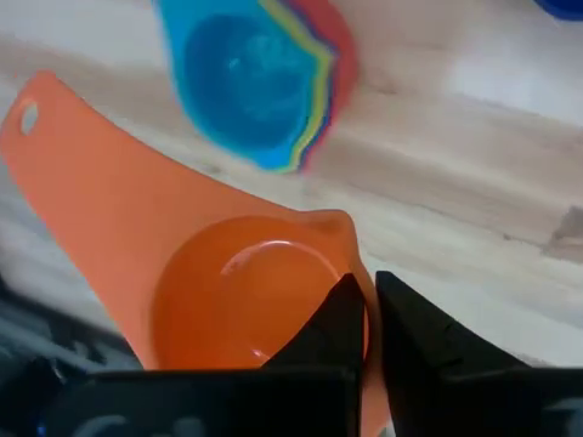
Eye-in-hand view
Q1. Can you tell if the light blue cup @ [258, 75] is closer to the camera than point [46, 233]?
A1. yes

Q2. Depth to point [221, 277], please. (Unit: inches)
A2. Point [221, 277] sits about 4 in away.

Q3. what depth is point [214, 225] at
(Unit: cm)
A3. I'd say 10 cm.

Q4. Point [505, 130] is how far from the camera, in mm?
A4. Approximately 206 mm.

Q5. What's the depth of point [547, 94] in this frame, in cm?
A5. Point [547, 94] sits about 19 cm away.

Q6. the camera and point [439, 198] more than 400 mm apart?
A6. no

